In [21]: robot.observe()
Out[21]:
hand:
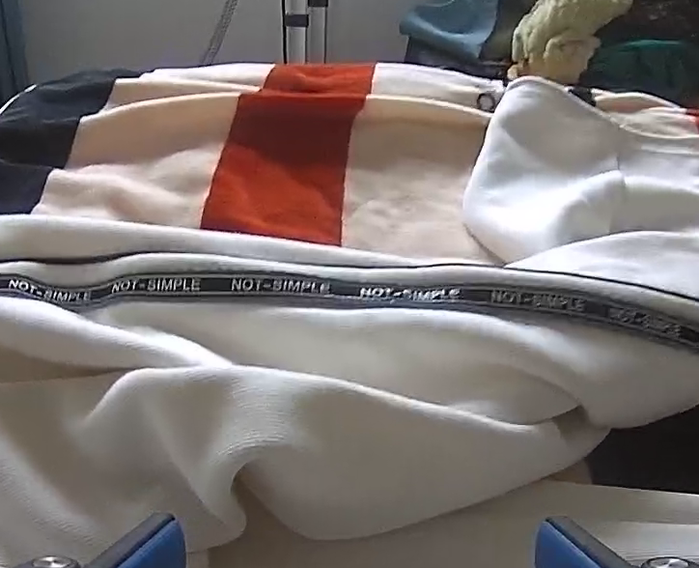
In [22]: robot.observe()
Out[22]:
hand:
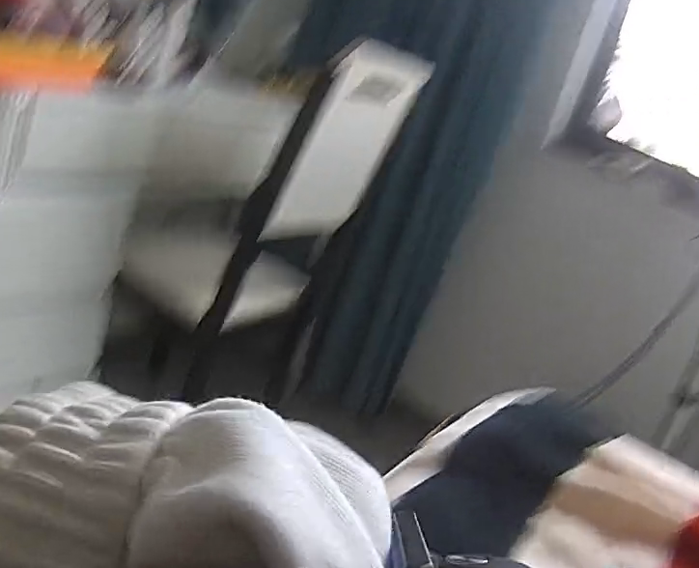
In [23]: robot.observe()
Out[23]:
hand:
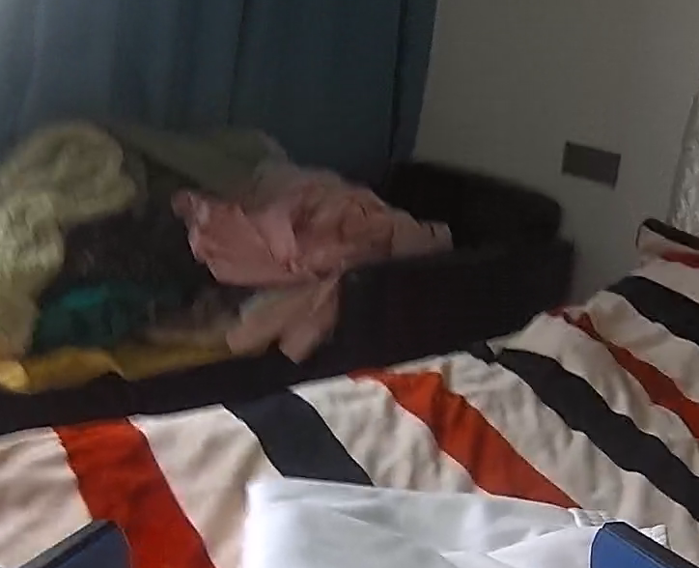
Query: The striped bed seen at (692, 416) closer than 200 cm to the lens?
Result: Yes.
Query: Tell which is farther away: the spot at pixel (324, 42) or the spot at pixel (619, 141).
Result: spot at pixel (324, 42)
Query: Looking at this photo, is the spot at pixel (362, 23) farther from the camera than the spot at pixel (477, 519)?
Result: Yes.
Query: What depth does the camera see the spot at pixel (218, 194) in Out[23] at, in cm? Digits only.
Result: 162.6
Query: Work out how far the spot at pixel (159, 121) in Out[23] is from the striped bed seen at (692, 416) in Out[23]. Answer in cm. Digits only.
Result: 143.2
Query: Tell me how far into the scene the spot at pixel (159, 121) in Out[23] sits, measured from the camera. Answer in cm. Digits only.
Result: 178.4
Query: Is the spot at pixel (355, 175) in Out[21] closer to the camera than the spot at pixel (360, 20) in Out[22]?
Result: Yes.
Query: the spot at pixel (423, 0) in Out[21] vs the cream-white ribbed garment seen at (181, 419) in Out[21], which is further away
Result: spot at pixel (423, 0) in Out[21]
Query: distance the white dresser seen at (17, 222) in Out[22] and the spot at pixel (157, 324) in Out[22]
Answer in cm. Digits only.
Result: 40.8
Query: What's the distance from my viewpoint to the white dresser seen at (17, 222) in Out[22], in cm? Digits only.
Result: 104.4
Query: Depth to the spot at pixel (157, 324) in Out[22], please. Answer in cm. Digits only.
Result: 138.0
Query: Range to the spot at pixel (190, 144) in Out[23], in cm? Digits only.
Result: 169.5
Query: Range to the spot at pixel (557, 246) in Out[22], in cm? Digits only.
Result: 182.6
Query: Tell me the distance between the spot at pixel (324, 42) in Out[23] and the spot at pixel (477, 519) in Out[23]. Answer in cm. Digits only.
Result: 167.3
